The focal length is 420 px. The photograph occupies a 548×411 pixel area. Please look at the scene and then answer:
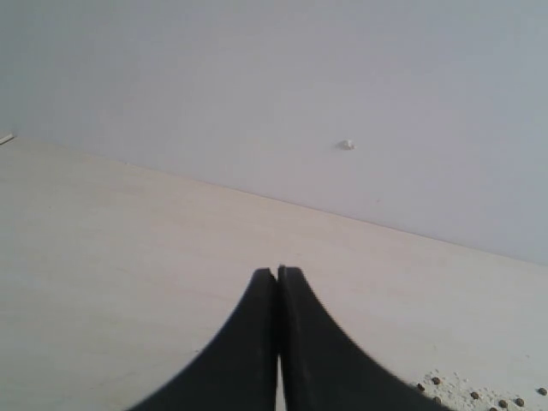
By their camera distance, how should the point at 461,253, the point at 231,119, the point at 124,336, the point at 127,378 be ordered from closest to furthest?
the point at 127,378
the point at 124,336
the point at 231,119
the point at 461,253

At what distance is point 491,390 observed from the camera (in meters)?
0.436

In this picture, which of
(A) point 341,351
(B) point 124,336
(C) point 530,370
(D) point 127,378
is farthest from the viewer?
(C) point 530,370

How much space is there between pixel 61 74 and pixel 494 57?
0.631 metres

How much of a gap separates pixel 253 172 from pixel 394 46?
28.5 cm

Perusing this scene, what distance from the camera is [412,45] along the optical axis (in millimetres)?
610

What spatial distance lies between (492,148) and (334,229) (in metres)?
0.284

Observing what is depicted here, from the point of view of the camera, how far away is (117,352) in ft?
1.176

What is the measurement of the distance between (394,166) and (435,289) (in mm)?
206

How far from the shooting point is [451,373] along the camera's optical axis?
1.455ft

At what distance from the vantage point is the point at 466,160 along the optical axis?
0.688 meters

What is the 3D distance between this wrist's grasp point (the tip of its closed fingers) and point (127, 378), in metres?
0.277

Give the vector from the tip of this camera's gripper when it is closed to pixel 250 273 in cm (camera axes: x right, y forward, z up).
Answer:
(-2.8, 38.7, -7.3)

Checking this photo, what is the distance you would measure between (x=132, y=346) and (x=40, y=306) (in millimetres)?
93

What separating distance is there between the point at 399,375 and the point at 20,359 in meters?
0.338

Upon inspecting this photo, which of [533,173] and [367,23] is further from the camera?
[533,173]

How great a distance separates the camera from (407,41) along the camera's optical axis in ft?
1.993

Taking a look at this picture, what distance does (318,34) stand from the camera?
0.602 meters

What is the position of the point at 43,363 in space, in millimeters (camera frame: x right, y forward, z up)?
(-179, 332, -138)

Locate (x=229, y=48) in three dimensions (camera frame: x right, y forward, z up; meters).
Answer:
(-0.063, 0.608, 0.198)

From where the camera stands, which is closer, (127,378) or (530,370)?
(127,378)

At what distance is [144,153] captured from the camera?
2.223ft

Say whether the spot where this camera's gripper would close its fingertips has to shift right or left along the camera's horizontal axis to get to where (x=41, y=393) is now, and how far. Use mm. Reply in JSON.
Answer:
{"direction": "left", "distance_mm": 170}

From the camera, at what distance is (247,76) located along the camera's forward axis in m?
0.627

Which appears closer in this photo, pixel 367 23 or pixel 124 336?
pixel 124 336

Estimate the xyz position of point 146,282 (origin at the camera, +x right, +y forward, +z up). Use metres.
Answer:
(-0.132, 0.446, -0.102)

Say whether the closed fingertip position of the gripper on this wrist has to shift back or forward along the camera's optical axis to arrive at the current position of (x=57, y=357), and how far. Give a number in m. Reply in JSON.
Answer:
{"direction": "forward", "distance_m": 0.220}
